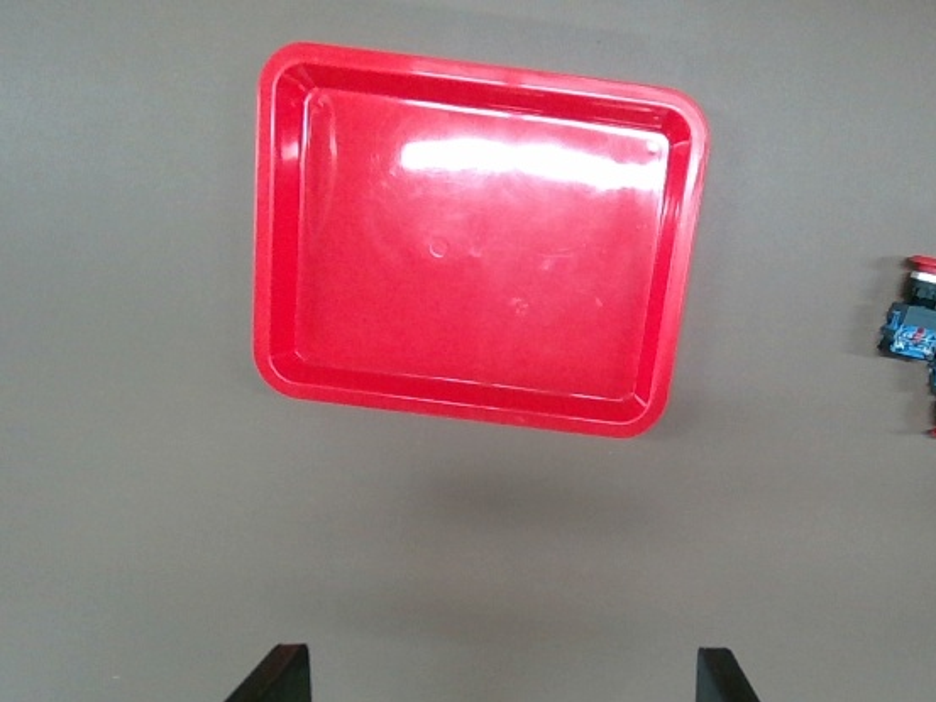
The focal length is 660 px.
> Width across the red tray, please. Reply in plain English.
The red tray is roughly 330 mm across.
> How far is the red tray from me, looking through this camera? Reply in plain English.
In this image, the depth of the red tray is roughly 523 mm.
